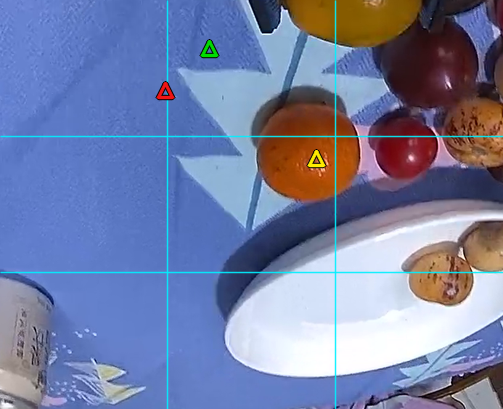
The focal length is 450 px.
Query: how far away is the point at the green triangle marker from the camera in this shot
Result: about 17.1 centimetres
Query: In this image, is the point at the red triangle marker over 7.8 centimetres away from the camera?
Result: yes
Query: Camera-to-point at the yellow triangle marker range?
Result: about 17.8 centimetres
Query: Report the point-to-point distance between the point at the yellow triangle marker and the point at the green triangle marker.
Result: about 6.2 centimetres
